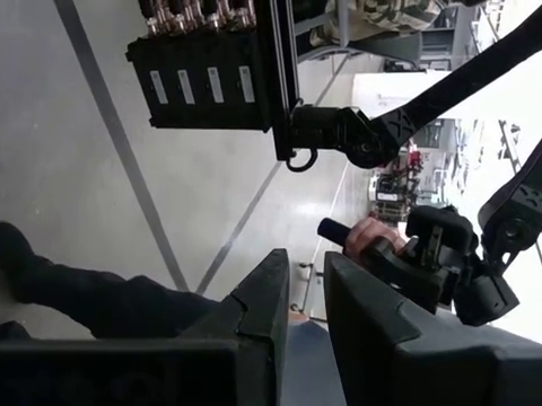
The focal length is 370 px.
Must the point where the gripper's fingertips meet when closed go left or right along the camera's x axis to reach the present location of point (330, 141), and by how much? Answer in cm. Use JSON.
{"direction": "right", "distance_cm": 6.5}

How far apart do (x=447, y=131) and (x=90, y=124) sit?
5.567 m

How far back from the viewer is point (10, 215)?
40.64 inches

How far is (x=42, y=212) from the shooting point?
1115mm

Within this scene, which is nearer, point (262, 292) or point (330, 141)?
point (262, 292)

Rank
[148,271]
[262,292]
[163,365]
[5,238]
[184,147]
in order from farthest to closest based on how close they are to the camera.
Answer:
1. [184,147]
2. [148,271]
3. [5,238]
4. [262,292]
5. [163,365]

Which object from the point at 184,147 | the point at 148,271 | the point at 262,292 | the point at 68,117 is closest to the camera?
the point at 262,292

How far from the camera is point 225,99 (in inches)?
18.43

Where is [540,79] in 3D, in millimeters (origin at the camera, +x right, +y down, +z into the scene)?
(3447, -1584, 4585)

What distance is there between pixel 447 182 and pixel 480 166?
49.0cm

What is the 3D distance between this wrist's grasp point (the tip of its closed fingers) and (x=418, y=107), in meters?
0.398

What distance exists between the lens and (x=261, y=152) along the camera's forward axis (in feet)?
8.539

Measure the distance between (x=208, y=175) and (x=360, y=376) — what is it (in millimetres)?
1937

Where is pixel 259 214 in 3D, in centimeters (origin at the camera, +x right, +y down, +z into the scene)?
(-8.5, 8.5, 264.0)

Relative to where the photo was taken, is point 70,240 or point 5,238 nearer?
point 5,238

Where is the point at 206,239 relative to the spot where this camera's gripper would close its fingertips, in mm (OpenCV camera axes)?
(-366, 180, 1893)

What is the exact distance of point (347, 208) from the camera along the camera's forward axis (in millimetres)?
5310

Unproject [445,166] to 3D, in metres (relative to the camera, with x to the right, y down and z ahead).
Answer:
(2.665, -0.561, 5.525)

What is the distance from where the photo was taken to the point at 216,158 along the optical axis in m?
2.029

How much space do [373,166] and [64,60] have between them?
1.101 m

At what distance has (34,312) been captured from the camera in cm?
111.4

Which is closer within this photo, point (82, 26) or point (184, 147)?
point (82, 26)

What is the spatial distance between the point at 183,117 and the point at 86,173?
0.901 meters

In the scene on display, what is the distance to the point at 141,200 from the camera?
1509 mm

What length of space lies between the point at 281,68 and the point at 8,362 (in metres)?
0.456

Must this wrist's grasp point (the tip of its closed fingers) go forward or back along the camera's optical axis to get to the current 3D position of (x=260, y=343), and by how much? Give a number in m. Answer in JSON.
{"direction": "back", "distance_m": 0.051}

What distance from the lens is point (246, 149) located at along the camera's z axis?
2.367 metres
